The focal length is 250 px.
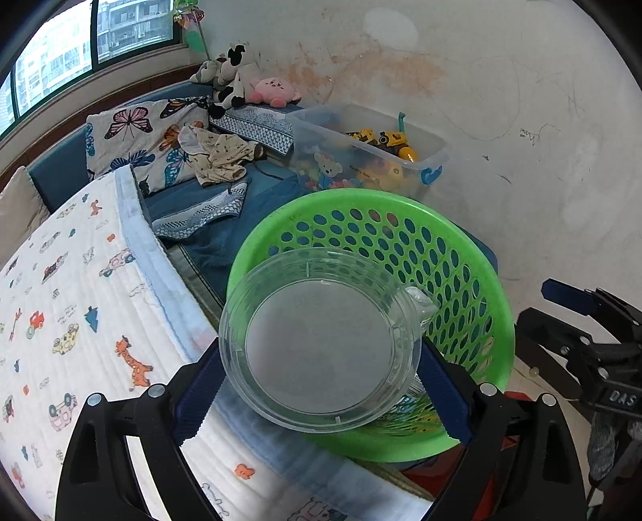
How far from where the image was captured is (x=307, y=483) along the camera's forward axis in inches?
4.26

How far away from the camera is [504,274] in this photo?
27.84 inches

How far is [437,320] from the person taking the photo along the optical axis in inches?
11.81

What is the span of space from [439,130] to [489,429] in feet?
2.67

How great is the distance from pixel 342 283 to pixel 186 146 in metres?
0.97

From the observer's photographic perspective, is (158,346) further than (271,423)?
Yes

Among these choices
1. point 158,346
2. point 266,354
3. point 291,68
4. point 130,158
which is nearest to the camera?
point 266,354

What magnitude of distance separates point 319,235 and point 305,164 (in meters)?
0.52

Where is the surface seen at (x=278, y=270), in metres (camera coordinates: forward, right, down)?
(0.126, -0.021, -0.001)

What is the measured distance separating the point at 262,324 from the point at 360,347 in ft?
0.16

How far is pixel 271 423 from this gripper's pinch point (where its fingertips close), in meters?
0.07

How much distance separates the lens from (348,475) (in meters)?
0.11

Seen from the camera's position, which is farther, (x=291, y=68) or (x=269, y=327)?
(x=291, y=68)

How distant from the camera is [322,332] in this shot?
0.12 meters

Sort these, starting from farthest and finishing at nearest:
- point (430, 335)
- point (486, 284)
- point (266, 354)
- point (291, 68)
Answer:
point (291, 68) → point (430, 335) → point (486, 284) → point (266, 354)

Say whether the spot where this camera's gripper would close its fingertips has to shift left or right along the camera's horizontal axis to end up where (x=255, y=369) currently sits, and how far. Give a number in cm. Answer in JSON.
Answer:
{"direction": "left", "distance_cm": 3.0}

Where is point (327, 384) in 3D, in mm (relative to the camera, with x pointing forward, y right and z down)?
(105, 3, 51)

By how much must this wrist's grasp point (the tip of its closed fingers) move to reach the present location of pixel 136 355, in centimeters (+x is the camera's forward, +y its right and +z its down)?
(1.4, -14.2, 2.9)

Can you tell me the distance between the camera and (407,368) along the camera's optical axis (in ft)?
0.34

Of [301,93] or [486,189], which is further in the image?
[301,93]

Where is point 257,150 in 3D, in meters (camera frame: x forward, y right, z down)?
(0.854, -0.245, -0.473)

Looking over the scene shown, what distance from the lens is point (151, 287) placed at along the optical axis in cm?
18.2

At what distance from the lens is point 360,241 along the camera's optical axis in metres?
0.32

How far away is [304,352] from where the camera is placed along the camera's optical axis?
0.11m

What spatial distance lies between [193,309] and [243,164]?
85.2cm

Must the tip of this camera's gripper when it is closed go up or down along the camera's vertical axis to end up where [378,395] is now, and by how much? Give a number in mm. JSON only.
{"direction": "down", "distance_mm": 21}

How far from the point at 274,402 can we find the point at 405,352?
0.214 ft
